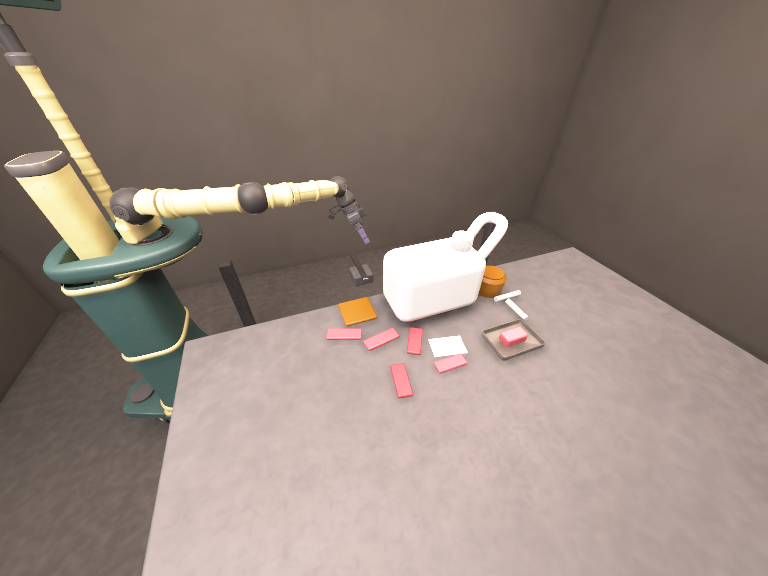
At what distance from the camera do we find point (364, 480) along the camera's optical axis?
720 millimetres

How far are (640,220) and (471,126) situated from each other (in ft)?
5.13

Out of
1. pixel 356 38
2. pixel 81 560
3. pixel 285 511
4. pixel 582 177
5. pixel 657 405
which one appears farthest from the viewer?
pixel 582 177

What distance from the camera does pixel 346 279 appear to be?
8.246 ft

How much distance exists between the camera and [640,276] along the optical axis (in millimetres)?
2450

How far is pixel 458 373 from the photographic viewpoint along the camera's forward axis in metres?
0.96

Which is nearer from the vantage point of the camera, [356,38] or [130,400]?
[130,400]

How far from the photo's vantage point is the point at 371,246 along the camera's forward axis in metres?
2.84

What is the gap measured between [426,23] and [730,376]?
7.891 feet

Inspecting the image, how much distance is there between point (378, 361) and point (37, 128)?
2250mm

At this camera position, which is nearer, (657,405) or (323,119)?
(657,405)

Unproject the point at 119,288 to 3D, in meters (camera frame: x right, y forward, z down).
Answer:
(-0.865, 0.957, 0.002)

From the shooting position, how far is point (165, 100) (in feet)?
5.59

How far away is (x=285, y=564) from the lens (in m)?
0.60

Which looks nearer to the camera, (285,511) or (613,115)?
(285,511)

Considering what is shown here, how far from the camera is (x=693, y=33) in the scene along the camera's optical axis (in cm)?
185.4

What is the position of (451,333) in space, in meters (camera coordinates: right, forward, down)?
(0.251, 1.090, 0.169)

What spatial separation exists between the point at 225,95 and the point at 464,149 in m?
1.85

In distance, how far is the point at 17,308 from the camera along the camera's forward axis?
186.4 cm

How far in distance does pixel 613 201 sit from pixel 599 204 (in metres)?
0.12

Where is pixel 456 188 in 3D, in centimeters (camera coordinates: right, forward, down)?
(69.0, 278.6, -94.7)

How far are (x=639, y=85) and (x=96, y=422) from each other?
4.12 metres

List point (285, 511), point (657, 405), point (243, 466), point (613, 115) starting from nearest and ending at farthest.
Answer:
point (285, 511) < point (243, 466) < point (657, 405) < point (613, 115)
